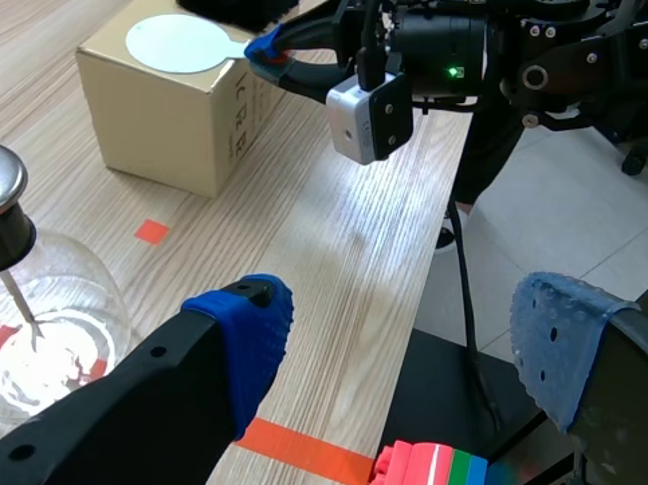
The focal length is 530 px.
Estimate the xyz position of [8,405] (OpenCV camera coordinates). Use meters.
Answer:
(-0.164, 0.086, 0.280)

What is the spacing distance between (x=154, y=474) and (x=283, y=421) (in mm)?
244

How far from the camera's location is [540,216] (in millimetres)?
1544

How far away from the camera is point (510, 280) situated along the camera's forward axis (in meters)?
1.376

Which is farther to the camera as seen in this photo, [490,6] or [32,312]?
[490,6]

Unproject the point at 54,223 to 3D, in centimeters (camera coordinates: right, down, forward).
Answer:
(-19.8, -1.4, 40.2)

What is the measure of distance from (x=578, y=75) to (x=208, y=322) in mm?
271

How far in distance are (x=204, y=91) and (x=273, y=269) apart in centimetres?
13.2

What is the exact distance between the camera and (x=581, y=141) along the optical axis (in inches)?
71.38

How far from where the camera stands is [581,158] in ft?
5.728

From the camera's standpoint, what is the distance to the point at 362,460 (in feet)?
1.016

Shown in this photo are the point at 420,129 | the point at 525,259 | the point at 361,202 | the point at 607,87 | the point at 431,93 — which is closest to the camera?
the point at 607,87

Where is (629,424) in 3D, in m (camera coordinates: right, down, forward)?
(0.055, 0.033, 0.089)

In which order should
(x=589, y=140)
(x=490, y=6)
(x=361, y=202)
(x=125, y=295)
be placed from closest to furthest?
(x=490, y=6) → (x=125, y=295) → (x=361, y=202) → (x=589, y=140)

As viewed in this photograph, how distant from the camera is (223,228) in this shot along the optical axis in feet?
1.363

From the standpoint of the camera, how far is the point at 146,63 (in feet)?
1.196

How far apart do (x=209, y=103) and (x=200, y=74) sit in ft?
0.067

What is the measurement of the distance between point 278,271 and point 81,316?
150 mm

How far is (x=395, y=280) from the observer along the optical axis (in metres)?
0.400

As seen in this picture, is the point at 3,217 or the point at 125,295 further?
the point at 125,295

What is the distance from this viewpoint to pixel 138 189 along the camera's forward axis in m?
0.432

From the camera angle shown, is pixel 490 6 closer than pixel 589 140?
Yes

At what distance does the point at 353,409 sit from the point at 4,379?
0.192m
